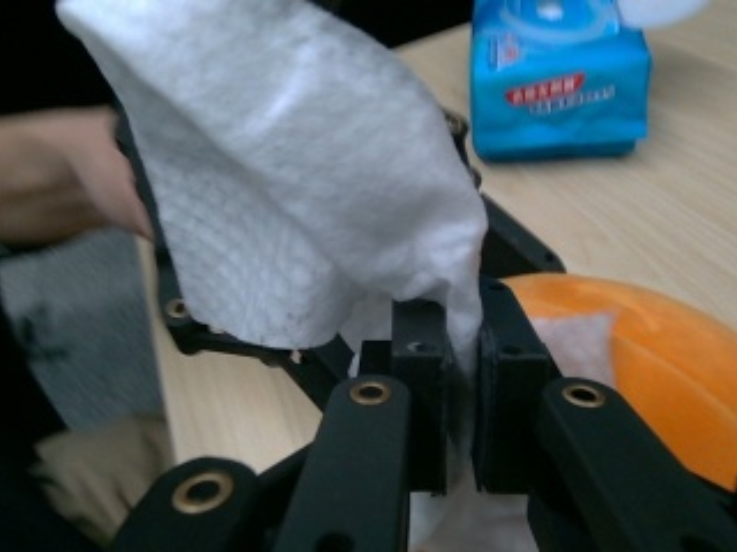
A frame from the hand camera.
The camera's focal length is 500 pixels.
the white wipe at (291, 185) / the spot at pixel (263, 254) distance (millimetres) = 21
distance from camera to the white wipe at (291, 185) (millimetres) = 77
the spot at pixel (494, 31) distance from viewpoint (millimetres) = 346
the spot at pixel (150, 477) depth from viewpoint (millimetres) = 329
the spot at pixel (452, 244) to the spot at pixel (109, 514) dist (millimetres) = 326
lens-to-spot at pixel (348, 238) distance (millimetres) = 83
